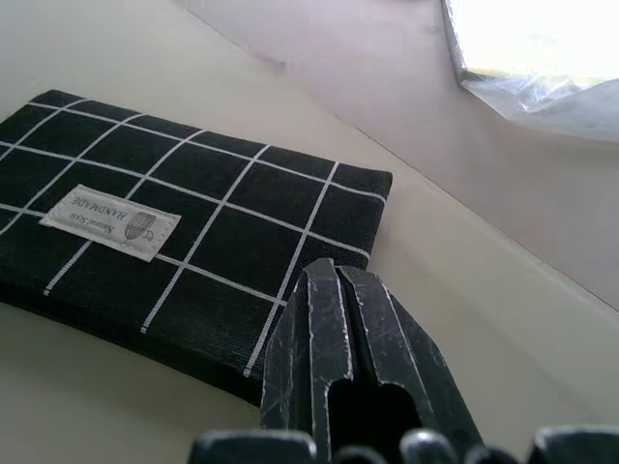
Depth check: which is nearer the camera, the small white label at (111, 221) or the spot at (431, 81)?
the small white label at (111, 221)
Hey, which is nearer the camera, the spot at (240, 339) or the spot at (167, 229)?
the spot at (240, 339)
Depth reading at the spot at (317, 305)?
6.9 centimeters
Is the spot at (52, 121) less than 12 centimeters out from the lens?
no
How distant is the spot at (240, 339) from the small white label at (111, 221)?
7.8 centimeters
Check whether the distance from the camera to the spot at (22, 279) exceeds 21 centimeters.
no
